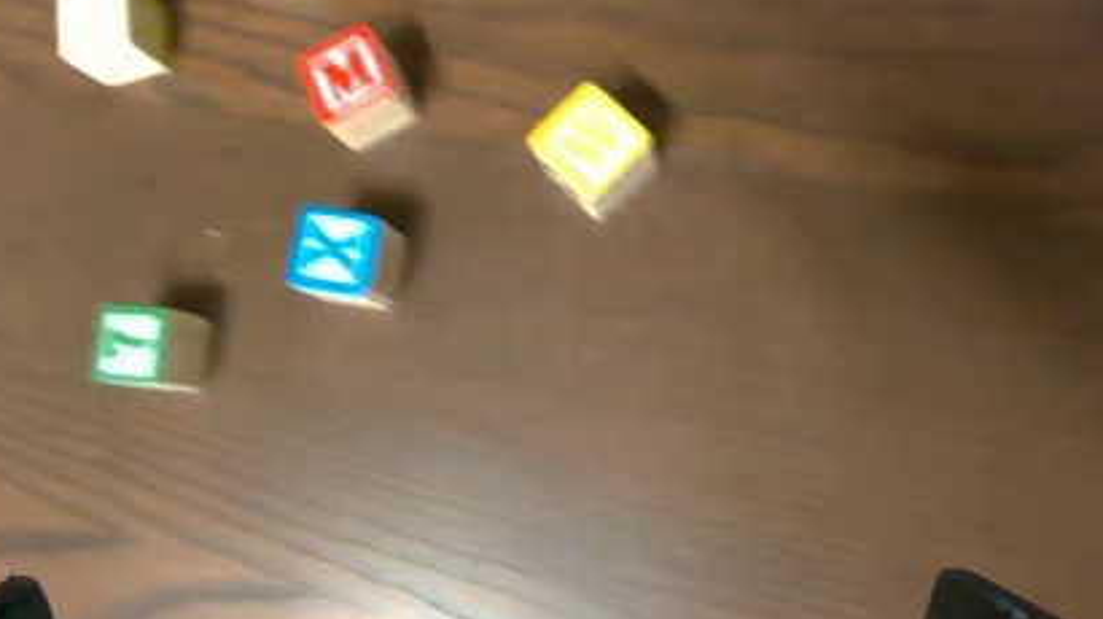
False or true: from the camera, it is false that the yellow-orange block near x=590, y=143 is left of the green-faced block near x=151, y=337?
Answer: true
Scanning the photo from the right edge inward, does the green-faced block near x=151, y=337 show up earlier than the yellow-orange block near x=590, y=143?
Answer: no
In a y-up frame laid over the photo, is the y component of the offset vector from the yellow-orange block near x=590, y=143 toward the green-faced block near x=151, y=337 positive or negative?
Answer: negative
Would the yellow-orange block near x=590, y=143 have a smaller row number than the green-faced block near x=151, y=337 in an image array where row 0 is the top?
Answer: yes
